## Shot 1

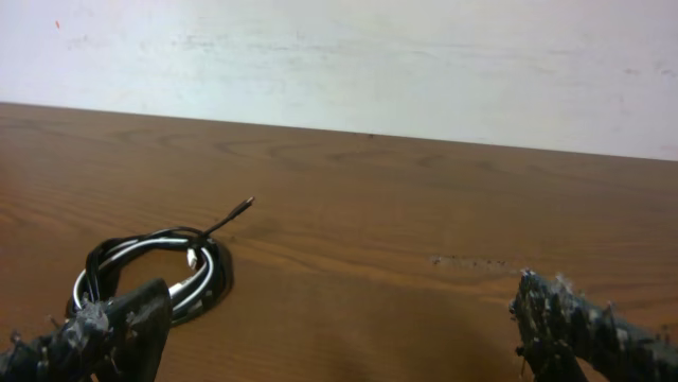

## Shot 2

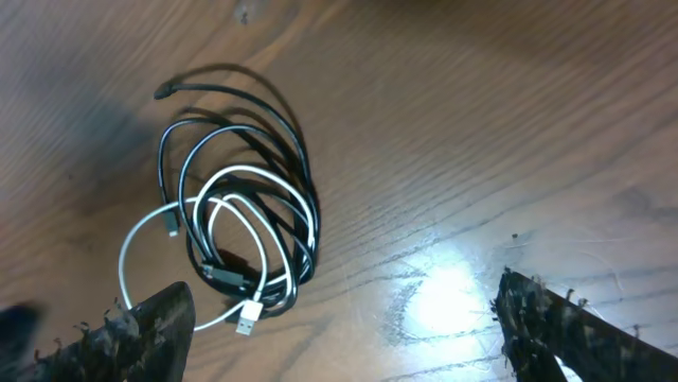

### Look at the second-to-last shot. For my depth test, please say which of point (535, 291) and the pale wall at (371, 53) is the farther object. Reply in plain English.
The pale wall at (371, 53) is further.

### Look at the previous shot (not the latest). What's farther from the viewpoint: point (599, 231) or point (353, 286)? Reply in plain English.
Point (599, 231) lies farther out.

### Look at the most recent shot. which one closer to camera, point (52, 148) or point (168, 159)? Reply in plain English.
Should be point (168, 159).

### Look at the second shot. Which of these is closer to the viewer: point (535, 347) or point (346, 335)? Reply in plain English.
Point (535, 347) is closer.

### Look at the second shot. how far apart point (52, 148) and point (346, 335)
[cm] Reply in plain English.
Just about 33.9 centimeters.

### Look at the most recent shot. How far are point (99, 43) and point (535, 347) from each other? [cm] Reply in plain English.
Just about 36.4 centimeters.

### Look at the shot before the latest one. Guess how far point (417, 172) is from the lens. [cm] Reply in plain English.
It's about 49.5 centimeters away.

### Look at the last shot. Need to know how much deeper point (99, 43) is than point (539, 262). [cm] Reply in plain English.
Around 8.0 centimeters, I think.

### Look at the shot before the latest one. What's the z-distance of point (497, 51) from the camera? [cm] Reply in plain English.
It's about 50.4 centimeters away.

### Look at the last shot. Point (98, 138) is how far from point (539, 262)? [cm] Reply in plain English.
37.3 centimeters

